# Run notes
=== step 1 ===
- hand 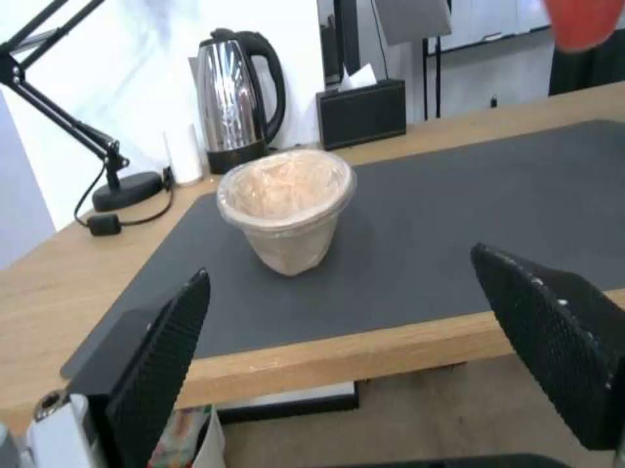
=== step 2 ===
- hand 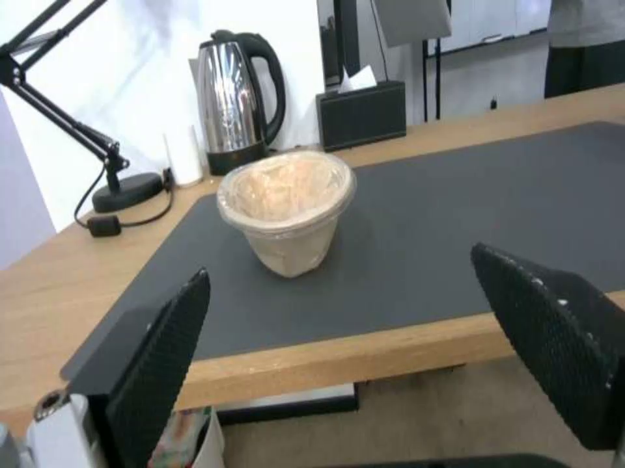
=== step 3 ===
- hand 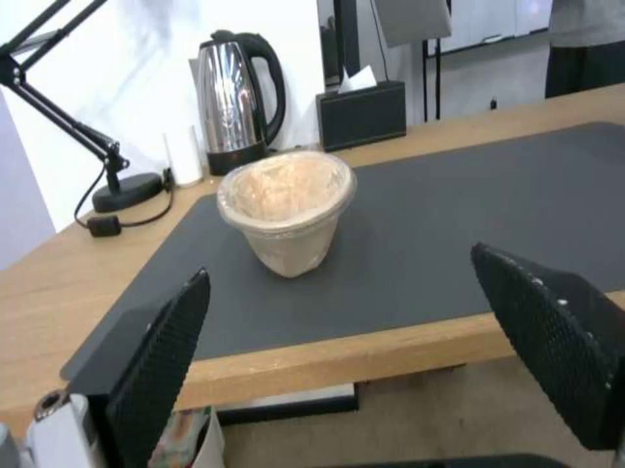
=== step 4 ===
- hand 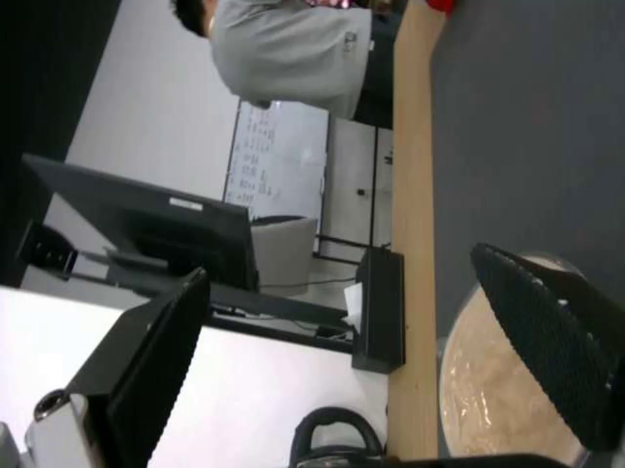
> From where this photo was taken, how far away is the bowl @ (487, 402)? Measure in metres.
Approximately 0.335 m.
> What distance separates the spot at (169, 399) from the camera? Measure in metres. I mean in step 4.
The camera is 0.091 m from the spot at (169, 399).
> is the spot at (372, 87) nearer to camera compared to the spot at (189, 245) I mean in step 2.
no
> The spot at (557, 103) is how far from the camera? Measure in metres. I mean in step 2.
Approximately 0.734 m.
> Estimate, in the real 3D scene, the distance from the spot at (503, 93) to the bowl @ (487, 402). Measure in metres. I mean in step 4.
Close to 0.320 m.
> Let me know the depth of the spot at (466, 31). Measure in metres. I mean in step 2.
2.434 m.
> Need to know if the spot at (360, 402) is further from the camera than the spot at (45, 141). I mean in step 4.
no
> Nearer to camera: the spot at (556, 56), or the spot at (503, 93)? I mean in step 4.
The spot at (556, 56) is closest.
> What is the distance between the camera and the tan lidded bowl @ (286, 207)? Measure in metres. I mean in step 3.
It's about 0.402 m away.
